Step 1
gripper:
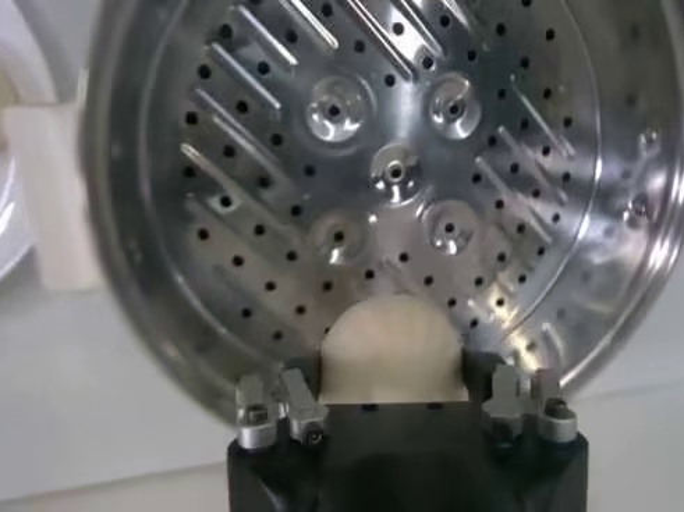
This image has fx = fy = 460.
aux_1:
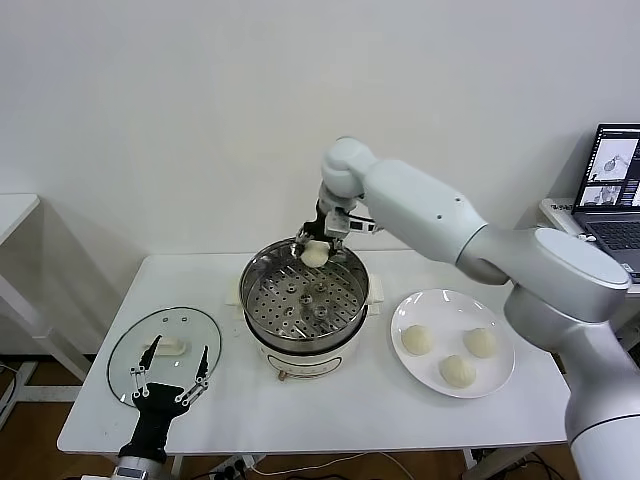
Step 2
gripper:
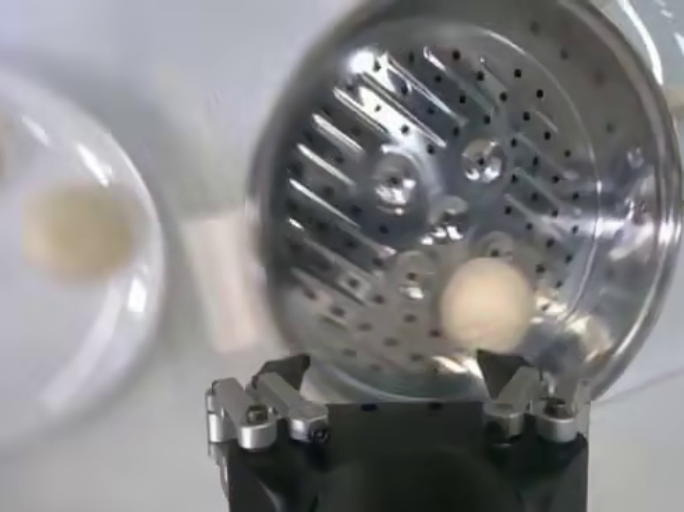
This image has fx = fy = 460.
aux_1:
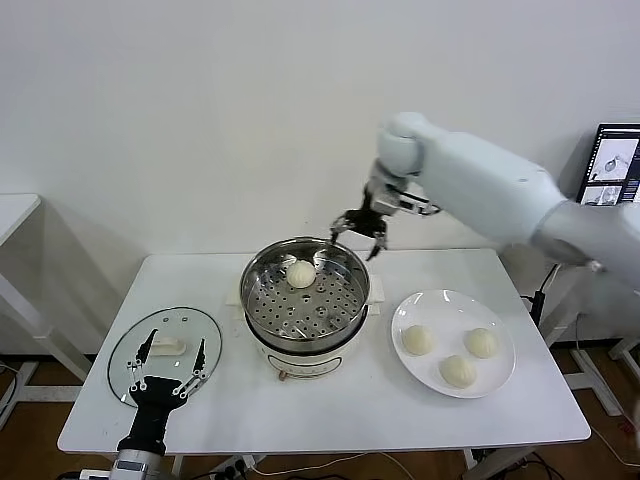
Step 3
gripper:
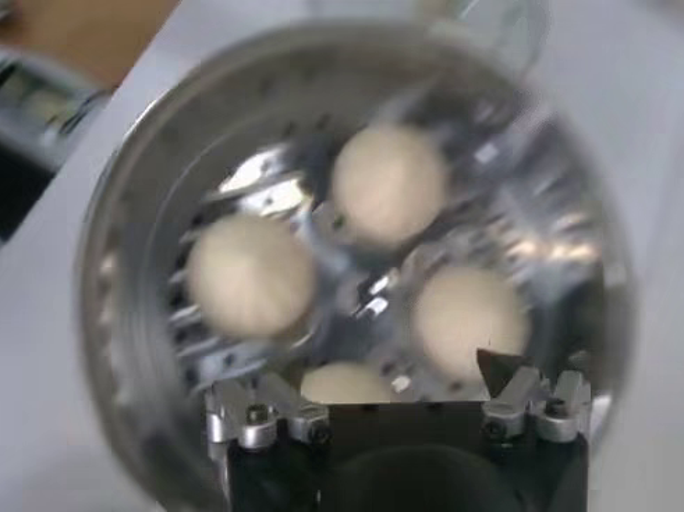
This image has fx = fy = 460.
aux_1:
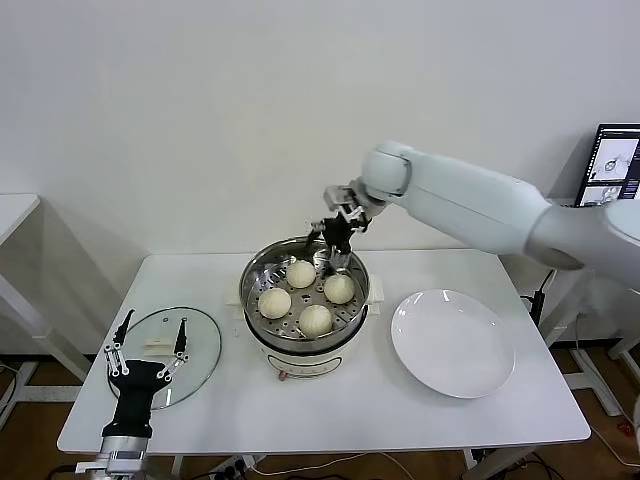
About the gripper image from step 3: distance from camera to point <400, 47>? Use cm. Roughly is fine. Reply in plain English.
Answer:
Close to 28 cm.
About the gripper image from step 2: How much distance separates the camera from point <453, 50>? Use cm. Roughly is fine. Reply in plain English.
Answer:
Roughly 33 cm.
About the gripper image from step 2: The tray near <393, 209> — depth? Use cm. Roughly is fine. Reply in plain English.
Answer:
The depth is 34 cm.
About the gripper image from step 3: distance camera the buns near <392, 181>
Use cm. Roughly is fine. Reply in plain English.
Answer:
Around 27 cm.
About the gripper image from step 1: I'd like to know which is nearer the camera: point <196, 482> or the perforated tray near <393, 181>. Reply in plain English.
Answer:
The perforated tray near <393, 181> sits closer.
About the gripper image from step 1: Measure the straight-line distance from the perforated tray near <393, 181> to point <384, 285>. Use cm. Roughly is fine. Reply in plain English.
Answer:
approx 7 cm
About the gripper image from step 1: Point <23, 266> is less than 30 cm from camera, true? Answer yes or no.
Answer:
No
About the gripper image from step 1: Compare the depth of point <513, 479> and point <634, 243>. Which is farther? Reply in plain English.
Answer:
Point <634, 243>, it's more distant.
